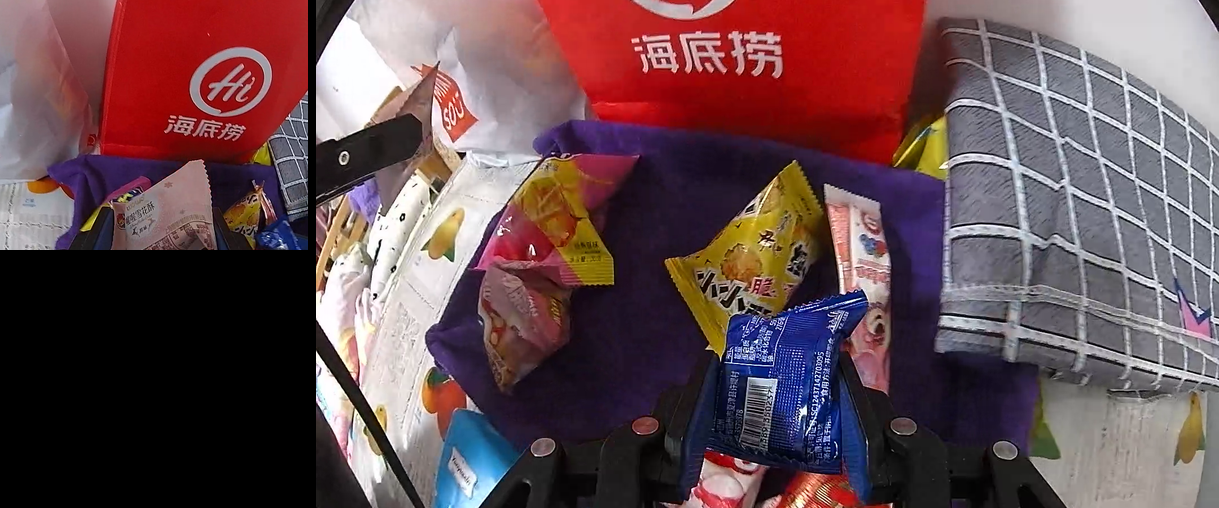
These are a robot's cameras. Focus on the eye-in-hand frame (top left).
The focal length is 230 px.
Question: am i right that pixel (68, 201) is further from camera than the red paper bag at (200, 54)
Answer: yes

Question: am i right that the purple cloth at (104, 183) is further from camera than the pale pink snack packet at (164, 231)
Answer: yes

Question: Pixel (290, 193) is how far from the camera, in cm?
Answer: 27.3 centimeters

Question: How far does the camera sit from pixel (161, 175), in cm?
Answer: 26.8 centimeters

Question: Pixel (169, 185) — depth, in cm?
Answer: 11.6 centimeters

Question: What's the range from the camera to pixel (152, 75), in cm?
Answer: 18.7 centimeters

